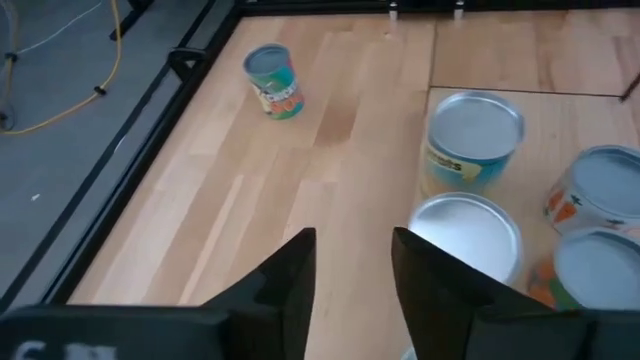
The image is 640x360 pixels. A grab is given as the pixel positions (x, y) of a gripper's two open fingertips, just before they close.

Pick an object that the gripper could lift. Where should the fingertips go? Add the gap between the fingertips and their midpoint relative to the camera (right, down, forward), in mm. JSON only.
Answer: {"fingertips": [[244, 88], [300, 66]], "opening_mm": 86, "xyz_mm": [-71, -150, 458]}

